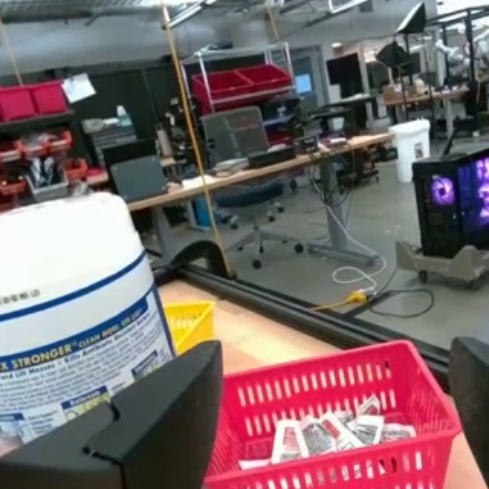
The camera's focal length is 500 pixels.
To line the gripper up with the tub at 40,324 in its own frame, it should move 4.1 inches left and 1.1 inches down.
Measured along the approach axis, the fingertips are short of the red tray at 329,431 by 8.1 inches.
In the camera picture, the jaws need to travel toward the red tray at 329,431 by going down.
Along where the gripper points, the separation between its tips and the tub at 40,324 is 2.8 inches.
